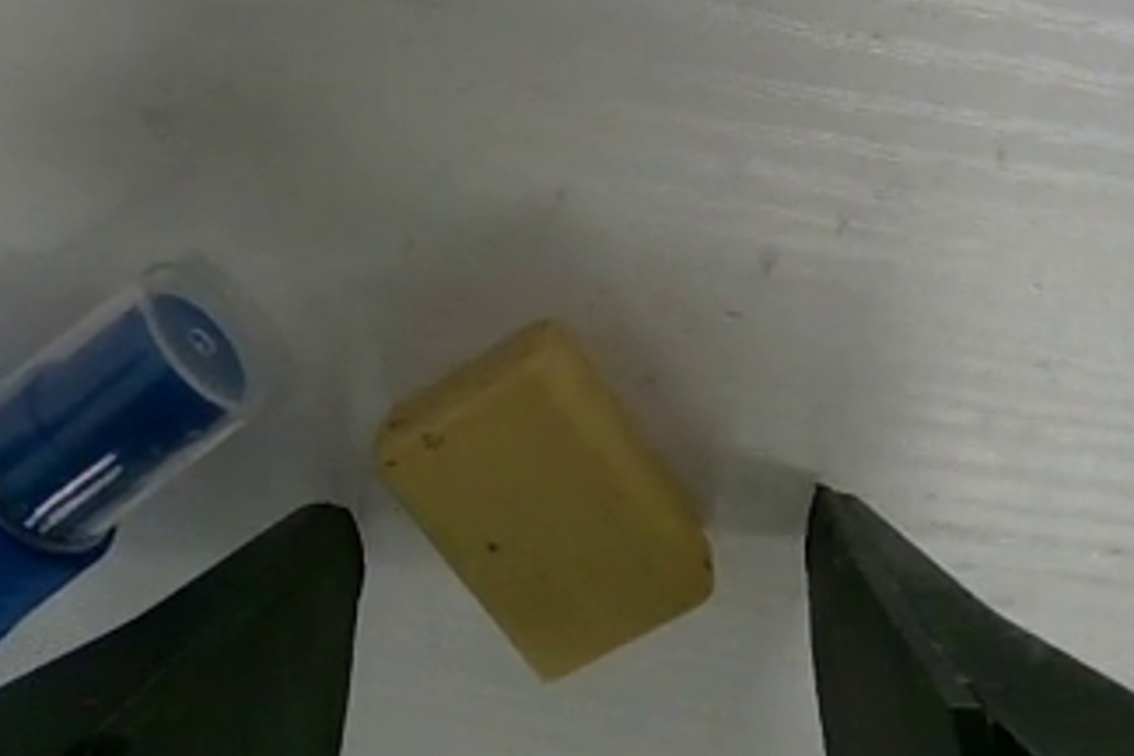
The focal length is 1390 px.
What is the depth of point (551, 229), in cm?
14.0
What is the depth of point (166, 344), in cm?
12.6
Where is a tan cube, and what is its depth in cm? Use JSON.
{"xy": [540, 498], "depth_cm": 13.9}
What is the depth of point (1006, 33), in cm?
13.3
